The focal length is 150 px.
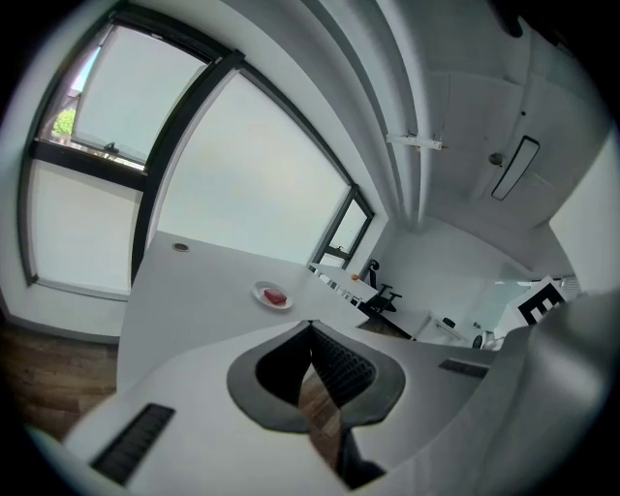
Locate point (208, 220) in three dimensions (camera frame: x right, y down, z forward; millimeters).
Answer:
(-646, -180, 821)

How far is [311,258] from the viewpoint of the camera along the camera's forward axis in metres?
1.732

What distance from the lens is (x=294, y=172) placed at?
1085mm

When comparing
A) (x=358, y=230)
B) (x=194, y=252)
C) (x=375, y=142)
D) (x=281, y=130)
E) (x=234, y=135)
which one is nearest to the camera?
(x=194, y=252)

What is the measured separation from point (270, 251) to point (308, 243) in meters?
0.466

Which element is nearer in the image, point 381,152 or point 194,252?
point 194,252

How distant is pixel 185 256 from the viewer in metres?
0.395

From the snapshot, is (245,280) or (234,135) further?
(234,135)

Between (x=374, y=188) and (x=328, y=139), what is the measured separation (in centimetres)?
71.6

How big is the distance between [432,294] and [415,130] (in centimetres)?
268.6

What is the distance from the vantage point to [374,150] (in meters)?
1.110

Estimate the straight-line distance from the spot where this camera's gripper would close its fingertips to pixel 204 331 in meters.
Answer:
0.258

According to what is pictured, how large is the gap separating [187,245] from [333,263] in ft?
6.223

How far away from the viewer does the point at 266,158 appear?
891 mm

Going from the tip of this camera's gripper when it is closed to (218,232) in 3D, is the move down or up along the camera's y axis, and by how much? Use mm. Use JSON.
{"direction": "up", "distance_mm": 165}

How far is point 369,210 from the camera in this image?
2.080m

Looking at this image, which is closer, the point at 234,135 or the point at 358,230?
the point at 234,135

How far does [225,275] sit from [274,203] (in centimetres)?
79.9

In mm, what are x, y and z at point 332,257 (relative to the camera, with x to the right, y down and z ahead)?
(326, 124, 2046)

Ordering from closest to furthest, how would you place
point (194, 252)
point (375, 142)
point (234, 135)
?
point (194, 252) < point (234, 135) < point (375, 142)

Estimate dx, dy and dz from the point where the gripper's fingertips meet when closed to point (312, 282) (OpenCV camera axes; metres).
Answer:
(0.007, 0.134, 0.681)

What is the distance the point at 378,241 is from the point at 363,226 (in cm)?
34.1

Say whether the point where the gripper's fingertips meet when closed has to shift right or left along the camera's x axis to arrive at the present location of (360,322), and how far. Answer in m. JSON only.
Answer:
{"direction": "right", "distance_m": 0.217}

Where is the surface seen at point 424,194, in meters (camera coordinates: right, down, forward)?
(1.219, -0.576, 1.264)

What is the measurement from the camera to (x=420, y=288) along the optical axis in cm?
232.1

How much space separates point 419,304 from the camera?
2.274m

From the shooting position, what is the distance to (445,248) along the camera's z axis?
2.177m
